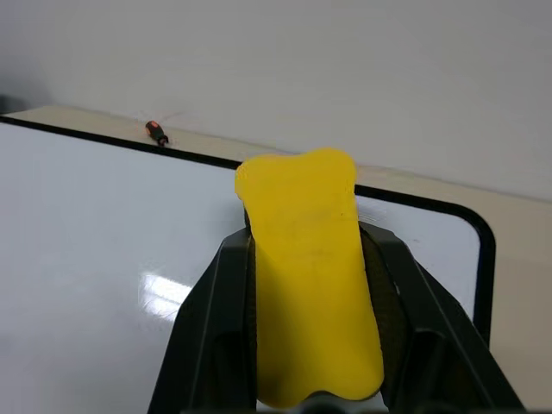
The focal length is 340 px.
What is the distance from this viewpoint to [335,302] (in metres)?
0.084

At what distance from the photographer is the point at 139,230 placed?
0.144 metres

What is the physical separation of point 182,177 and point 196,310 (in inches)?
3.87

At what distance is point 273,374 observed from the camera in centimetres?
7.8

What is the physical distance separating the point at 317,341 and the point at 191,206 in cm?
8.5

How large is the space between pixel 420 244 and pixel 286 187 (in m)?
0.057

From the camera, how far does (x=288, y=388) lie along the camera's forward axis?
77mm

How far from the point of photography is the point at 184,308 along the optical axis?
0.068 m

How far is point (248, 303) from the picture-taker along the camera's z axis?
0.069 m

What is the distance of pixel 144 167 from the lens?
0.530 ft

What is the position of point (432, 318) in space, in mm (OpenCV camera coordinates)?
(30, 21, 63)

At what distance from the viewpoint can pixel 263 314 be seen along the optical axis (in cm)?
8.5

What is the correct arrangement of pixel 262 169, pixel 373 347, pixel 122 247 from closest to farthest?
pixel 373 347 → pixel 262 169 → pixel 122 247

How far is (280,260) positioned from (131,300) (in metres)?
0.071

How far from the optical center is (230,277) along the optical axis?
0.243ft

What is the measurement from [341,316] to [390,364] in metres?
0.015

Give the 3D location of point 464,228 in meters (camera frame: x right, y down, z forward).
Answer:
(0.070, 0.008, 0.122)

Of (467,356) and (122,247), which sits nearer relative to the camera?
(467,356)

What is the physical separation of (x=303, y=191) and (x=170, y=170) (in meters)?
0.081

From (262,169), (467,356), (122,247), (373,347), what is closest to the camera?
(467,356)

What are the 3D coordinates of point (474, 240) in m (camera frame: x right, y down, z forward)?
(0.072, 0.012, 0.119)

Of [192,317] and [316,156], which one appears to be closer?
[192,317]

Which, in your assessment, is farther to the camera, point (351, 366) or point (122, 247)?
point (122, 247)
